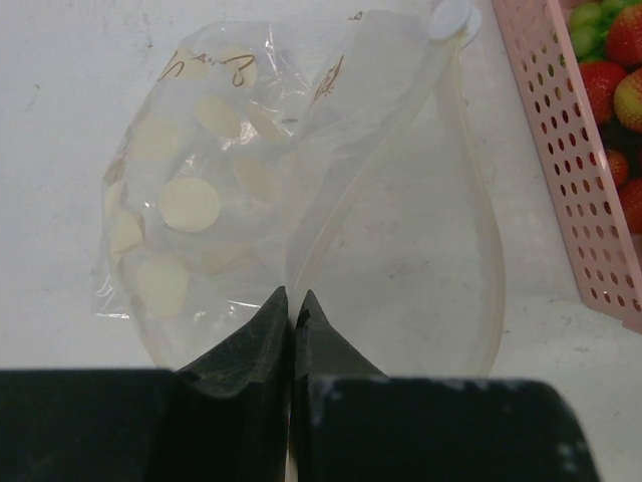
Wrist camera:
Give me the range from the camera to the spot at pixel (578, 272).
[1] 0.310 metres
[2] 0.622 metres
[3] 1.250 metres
1
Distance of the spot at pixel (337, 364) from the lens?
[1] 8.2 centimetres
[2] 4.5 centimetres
1
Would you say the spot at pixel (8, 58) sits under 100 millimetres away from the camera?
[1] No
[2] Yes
1
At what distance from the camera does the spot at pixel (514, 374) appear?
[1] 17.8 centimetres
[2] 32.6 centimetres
2
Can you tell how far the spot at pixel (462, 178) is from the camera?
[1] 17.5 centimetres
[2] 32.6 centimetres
2
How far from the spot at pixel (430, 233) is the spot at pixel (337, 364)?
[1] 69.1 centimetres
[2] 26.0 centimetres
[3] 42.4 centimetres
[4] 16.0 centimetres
2
